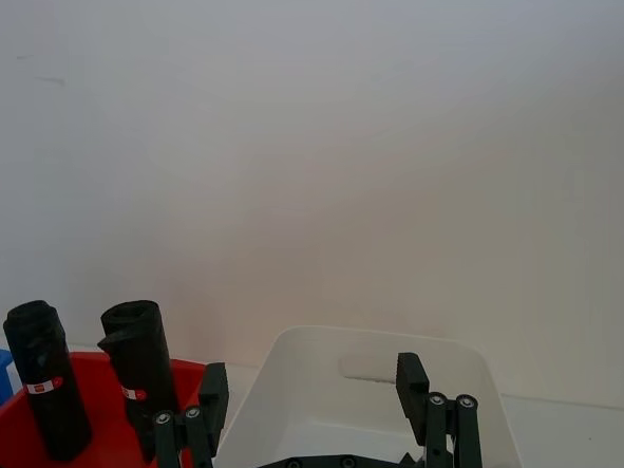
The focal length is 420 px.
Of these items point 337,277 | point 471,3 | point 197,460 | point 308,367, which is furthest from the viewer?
point 337,277

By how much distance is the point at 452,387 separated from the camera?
38.8 centimetres

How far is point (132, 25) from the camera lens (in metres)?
0.415

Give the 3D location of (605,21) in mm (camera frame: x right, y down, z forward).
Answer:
(241, -174, 347)

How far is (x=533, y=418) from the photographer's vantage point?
1.485ft

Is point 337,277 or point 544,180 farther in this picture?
point 337,277

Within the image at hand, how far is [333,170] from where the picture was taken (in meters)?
0.429

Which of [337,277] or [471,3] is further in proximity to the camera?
[337,277]

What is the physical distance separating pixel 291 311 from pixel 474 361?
21.2 centimetres

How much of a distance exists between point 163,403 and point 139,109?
30.0 centimetres

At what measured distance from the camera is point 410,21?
1.219ft

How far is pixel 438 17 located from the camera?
367 millimetres

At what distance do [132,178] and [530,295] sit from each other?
45.5 centimetres

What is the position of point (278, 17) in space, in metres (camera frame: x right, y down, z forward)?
(-0.032, -0.202, 0.389)

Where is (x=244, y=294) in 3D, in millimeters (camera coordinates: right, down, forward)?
(-82, 73, 500)

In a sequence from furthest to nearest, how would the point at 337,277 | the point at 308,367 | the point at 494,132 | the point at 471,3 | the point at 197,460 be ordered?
the point at 337,277 → the point at 308,367 → the point at 494,132 → the point at 471,3 → the point at 197,460

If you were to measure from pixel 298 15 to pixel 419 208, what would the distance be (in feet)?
0.717

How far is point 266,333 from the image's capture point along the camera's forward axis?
51.5 centimetres

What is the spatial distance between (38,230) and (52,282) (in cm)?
7.4

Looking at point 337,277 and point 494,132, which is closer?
point 494,132

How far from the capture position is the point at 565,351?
45.3 centimetres

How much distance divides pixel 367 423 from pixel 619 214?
317 mm

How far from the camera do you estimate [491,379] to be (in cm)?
32.9
